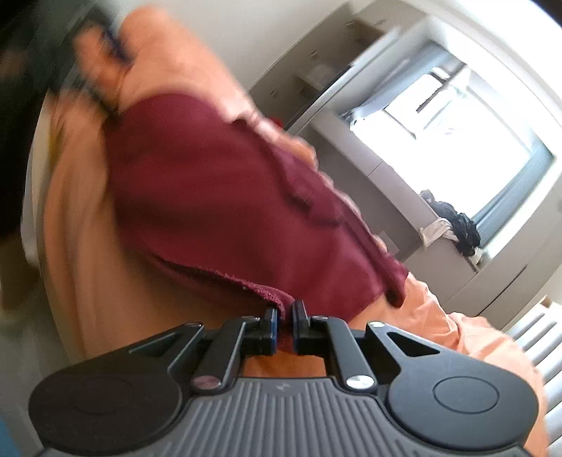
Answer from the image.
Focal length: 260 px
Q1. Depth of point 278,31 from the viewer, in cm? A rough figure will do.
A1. 160

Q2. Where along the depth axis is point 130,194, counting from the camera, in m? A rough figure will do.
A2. 0.21

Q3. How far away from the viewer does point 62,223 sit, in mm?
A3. 193

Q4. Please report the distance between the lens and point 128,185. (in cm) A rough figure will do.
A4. 21

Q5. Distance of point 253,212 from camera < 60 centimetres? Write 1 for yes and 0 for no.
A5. 1

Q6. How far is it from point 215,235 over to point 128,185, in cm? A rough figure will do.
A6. 10

